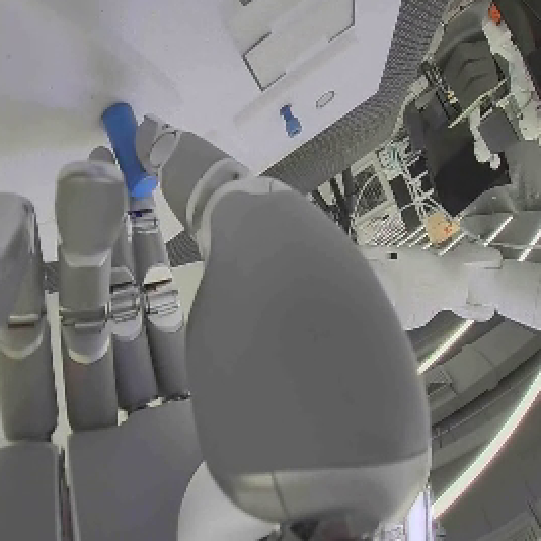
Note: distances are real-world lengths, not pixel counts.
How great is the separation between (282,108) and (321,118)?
0.089 metres

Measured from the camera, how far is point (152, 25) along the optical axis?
9.0 centimetres

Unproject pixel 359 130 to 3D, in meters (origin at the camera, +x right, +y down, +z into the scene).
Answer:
(0.160, -0.186, 0.441)

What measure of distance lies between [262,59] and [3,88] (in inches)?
4.96

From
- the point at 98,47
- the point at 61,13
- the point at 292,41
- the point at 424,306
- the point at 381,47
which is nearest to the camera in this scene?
the point at 61,13

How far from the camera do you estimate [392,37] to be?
21.8 centimetres

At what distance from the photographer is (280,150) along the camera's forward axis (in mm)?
317

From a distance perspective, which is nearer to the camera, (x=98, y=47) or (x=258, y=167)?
(x=98, y=47)

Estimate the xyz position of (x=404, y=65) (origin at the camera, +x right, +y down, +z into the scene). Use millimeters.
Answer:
(180, -197, 291)

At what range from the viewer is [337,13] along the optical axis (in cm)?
12.3

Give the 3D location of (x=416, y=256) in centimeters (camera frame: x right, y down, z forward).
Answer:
(23.8, -1.4, 42.1)

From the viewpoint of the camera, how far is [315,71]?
0.195 metres

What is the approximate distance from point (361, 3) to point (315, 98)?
0.092m

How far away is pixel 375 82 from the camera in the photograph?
28.7 cm

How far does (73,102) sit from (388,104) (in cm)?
43.7

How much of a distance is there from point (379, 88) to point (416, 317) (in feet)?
0.910

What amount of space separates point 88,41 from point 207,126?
11.3 centimetres

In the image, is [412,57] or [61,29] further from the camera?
[412,57]

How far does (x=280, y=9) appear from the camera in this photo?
10.8 cm

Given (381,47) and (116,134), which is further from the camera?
(381,47)

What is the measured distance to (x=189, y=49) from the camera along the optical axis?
4.51 inches

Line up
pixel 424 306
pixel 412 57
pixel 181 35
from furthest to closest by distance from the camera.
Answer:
pixel 424 306
pixel 412 57
pixel 181 35

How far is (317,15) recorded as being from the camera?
12.0 centimetres
